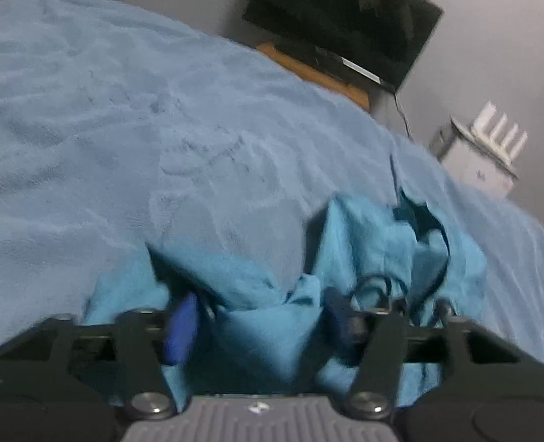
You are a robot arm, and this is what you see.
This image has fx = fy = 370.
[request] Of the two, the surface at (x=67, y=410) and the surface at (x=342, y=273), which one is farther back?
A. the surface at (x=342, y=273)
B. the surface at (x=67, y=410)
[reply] A. the surface at (x=342, y=273)
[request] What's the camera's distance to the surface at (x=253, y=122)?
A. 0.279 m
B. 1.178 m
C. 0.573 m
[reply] C. 0.573 m
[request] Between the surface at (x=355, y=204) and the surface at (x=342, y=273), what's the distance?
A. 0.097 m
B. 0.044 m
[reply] A. 0.097 m
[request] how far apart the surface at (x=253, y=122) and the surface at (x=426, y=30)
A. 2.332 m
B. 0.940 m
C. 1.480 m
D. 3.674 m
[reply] C. 1.480 m
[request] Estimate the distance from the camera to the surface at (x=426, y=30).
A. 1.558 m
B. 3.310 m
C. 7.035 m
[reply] A. 1.558 m
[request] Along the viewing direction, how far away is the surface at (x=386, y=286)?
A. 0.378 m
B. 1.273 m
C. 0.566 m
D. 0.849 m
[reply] A. 0.378 m
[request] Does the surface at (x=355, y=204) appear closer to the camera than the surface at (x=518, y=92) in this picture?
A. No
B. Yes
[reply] B. Yes
